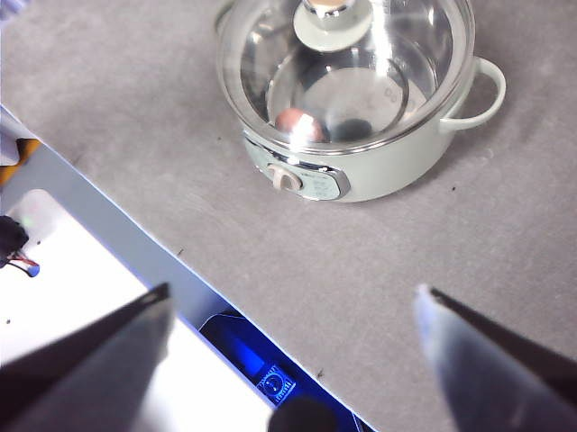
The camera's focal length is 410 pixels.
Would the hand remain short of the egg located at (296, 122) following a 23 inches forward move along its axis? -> No
